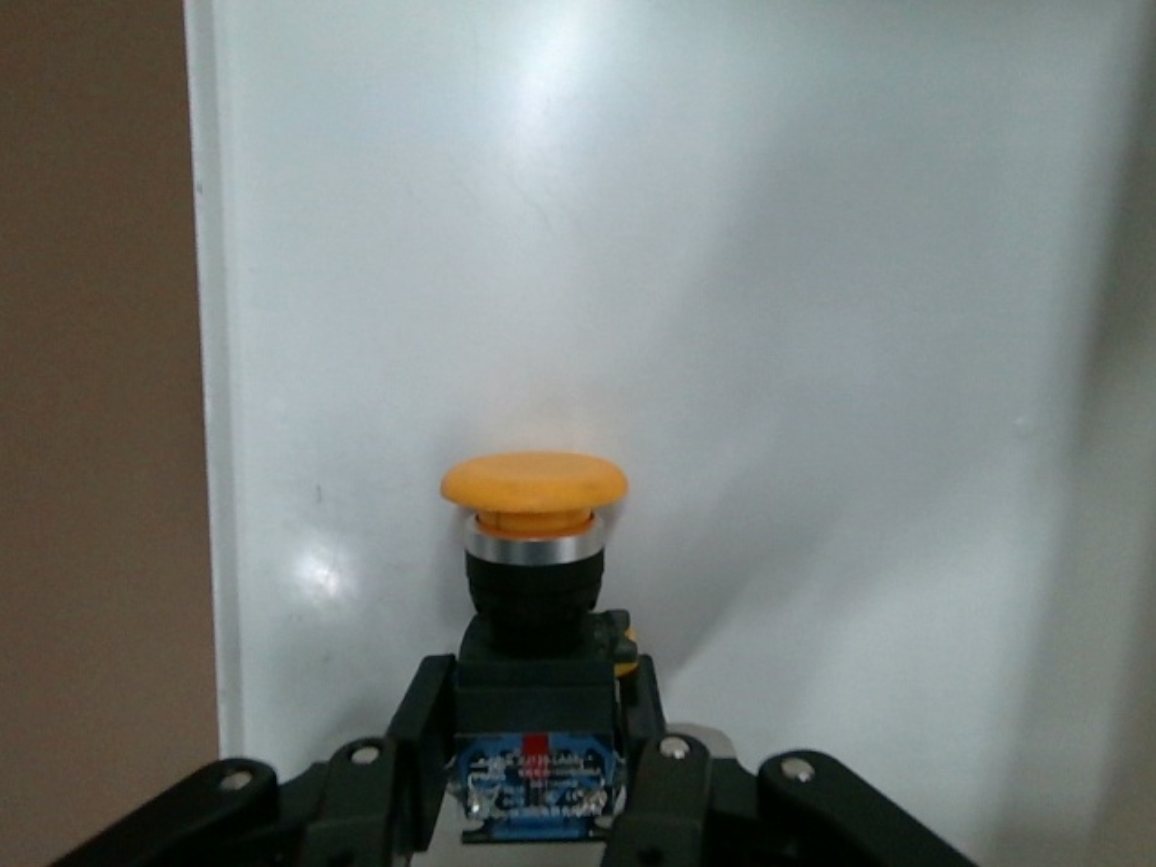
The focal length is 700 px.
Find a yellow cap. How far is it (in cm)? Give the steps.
Position in the image: (519, 492)
Edge pixels: (443, 494), (624, 494)
Size in the image = 624 - 443 = 181 px
Physical size ≈ 4.0 cm
Distance = focal length · physical size / size in the image = 700 · 4.0 / 181 = 15.5 cm
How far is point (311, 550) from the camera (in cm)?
19.1
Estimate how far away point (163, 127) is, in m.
0.217
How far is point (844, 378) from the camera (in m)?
0.177
